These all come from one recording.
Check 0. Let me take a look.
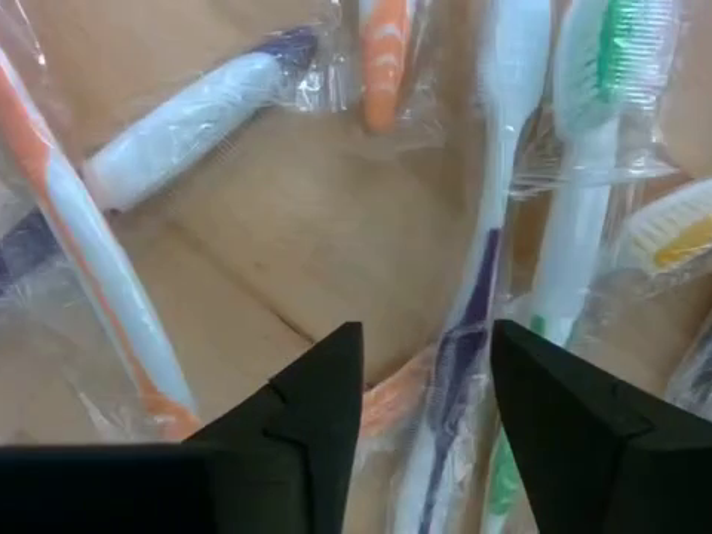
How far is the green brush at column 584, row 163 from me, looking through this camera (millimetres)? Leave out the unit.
102
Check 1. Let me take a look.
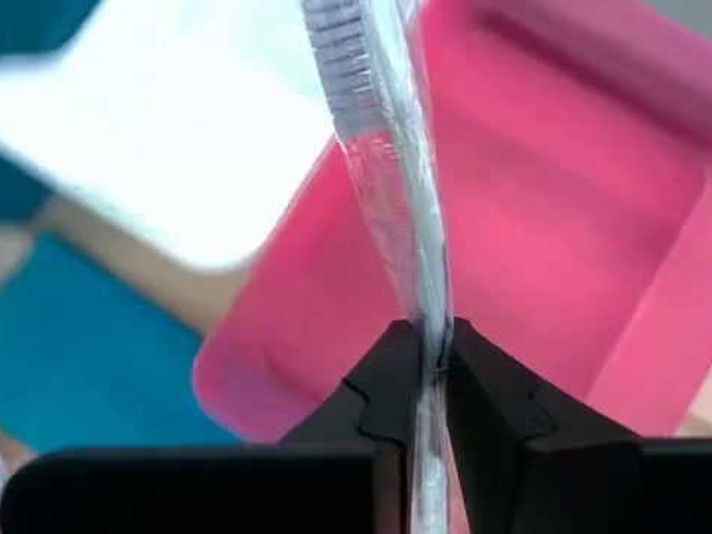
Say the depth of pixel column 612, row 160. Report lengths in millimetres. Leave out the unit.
264
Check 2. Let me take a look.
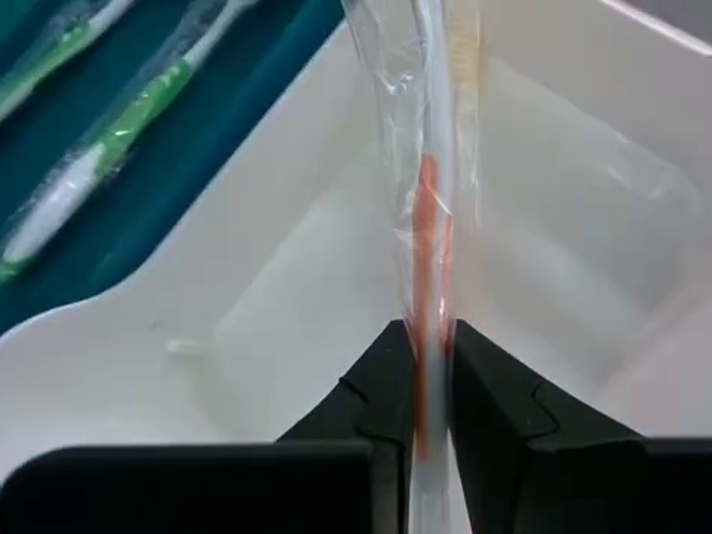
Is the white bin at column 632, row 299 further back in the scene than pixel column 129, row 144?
no
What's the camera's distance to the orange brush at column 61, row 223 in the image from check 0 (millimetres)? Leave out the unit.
104
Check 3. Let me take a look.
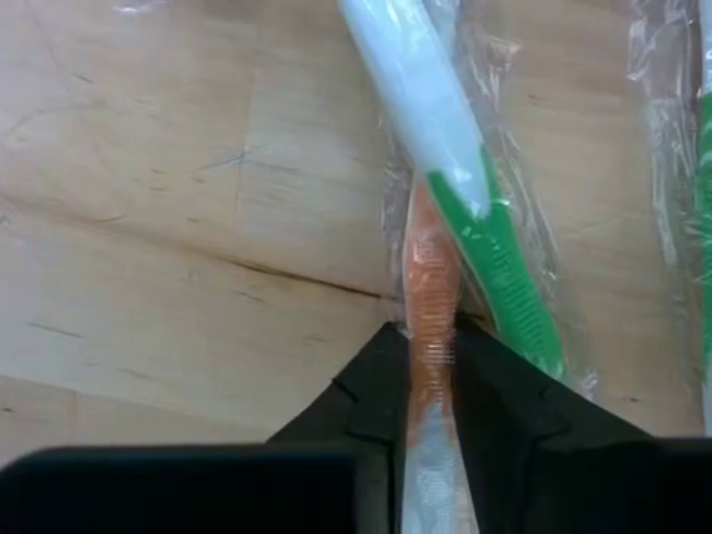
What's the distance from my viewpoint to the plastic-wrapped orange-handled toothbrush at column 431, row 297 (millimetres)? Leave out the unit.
96
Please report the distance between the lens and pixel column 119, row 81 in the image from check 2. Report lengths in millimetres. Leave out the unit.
224
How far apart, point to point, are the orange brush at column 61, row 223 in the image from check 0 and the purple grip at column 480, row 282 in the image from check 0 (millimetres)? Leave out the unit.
92
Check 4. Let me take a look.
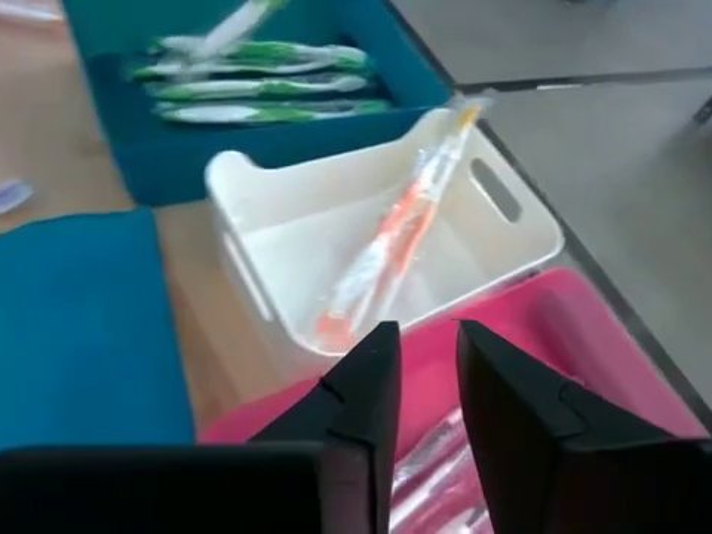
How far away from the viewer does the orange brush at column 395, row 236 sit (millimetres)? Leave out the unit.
293
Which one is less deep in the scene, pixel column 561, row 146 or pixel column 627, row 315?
pixel column 627, row 315
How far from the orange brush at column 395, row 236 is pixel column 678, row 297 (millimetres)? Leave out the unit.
1796
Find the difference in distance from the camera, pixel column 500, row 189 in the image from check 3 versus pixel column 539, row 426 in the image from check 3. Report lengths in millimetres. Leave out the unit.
33
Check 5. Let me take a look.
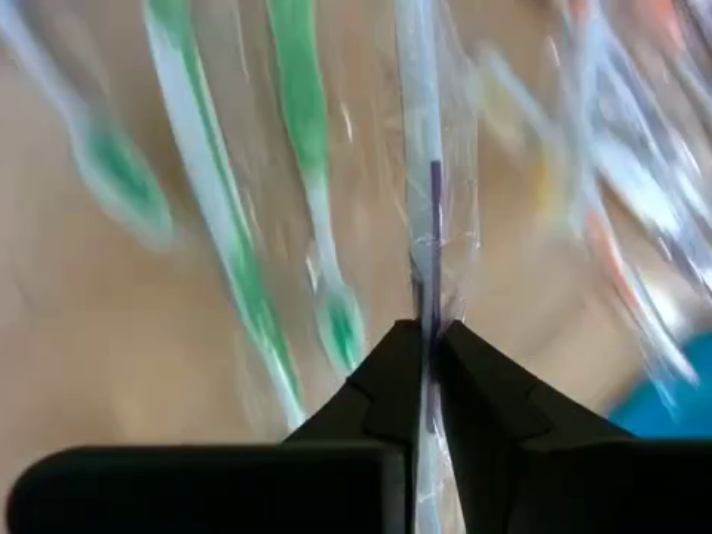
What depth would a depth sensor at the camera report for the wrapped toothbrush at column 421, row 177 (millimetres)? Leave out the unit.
157
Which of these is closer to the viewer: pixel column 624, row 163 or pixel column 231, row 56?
pixel column 231, row 56
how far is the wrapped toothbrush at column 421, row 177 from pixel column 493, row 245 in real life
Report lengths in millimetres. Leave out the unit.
39
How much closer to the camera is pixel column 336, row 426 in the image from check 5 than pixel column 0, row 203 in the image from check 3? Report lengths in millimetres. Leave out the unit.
46
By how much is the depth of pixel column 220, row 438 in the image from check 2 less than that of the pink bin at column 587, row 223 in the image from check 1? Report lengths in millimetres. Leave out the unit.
81
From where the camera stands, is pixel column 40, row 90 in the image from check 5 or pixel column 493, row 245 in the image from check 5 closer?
pixel column 40, row 90 in the image from check 5
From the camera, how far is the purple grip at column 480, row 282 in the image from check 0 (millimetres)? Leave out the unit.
114
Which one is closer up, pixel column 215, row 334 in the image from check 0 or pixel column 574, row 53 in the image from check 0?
pixel column 574, row 53 in the image from check 0
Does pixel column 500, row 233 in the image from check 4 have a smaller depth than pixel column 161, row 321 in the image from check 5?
no
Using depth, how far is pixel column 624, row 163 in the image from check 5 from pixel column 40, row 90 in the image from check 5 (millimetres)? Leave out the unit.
185
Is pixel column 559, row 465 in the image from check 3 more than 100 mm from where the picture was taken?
no
